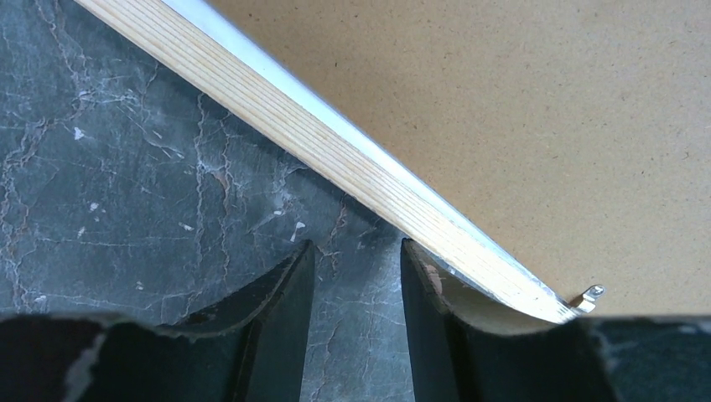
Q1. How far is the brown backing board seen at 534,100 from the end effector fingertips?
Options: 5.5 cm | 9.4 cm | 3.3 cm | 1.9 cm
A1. 9.4 cm

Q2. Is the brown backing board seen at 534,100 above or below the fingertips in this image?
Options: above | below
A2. above

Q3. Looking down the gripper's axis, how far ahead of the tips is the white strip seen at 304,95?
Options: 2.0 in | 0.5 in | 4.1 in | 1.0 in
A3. 1.0 in

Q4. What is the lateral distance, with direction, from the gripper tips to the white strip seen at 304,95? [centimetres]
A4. left: 1.7 cm

